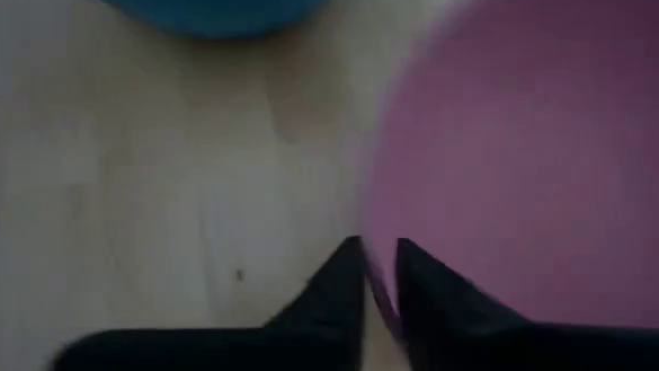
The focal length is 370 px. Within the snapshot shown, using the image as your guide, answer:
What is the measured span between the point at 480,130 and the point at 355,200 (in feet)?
0.21

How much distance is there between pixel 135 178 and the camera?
17.8cm

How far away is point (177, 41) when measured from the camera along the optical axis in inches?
7.80

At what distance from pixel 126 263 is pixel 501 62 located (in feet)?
0.61

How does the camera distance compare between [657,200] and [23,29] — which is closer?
[657,200]

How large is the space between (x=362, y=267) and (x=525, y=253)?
0.307 feet

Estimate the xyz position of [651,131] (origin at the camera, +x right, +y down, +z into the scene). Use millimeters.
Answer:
(125, -21, 137)

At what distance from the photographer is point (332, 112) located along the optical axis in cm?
18.8

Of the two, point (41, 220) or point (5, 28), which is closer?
point (41, 220)

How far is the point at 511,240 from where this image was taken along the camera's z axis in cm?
14.7

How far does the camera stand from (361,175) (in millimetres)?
179

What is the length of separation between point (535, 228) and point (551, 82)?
0.06 m

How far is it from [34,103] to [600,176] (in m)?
0.27

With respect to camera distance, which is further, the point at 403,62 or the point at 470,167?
the point at 403,62

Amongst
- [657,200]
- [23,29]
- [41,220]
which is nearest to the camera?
[657,200]

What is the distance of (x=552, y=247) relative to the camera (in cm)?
14.5

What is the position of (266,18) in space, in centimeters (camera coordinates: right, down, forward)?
(-2.7, -7.2, 16.1)

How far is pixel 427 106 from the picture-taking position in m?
0.16

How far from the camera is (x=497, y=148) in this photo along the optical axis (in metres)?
0.16

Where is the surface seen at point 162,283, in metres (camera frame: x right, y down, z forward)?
(-0.074, 0.044, 0.165)

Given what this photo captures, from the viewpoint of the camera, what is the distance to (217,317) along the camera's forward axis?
6.34 inches

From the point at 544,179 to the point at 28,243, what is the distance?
23.2cm

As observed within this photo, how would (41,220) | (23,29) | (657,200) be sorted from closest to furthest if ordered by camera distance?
(657,200) → (41,220) → (23,29)
